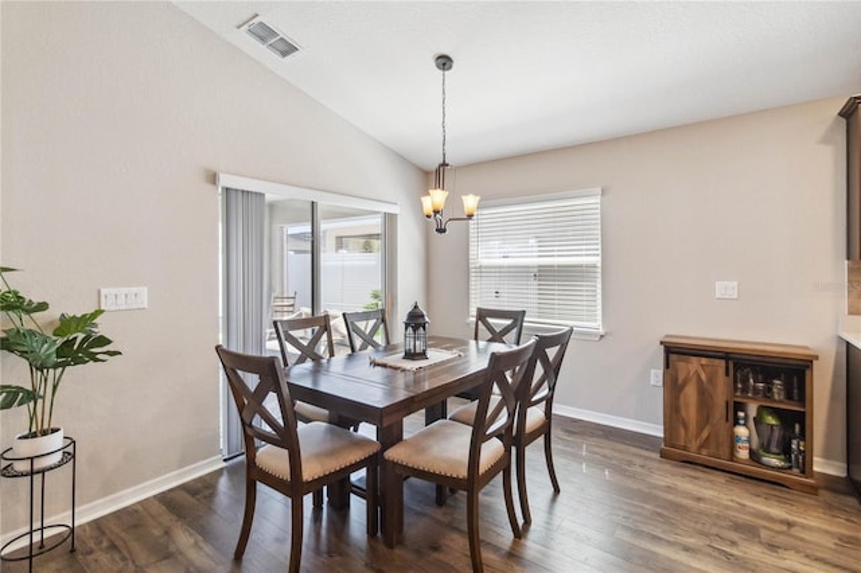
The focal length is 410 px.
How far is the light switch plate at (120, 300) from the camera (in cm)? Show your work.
Edges: (98, 300), (148, 298)
Physical size ~ 29.2 cm
Size in pixels = sqrt((148 - 98)**2 + (300 - 298)**2) = 50 px
Depth = focal length * physical size / size in pixels = 410 * 29.2 / 50 = 239.4 cm
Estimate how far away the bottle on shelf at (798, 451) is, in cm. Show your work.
Edges: (797, 422), (797, 472)
Physical size ~ 31.7 cm
Size in pixels = 472 - 422 = 50 px
Depth = focal length * physical size / size in pixels = 410 * 31.7 / 50 = 259.9 cm
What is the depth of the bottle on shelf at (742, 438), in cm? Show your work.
Edges: (741, 410), (741, 460)
Physical size ~ 33.8 cm
Size in pixels = 460 - 410 = 50 px
Depth = focal length * physical size / size in pixels = 410 * 33.8 / 50 = 277.2 cm
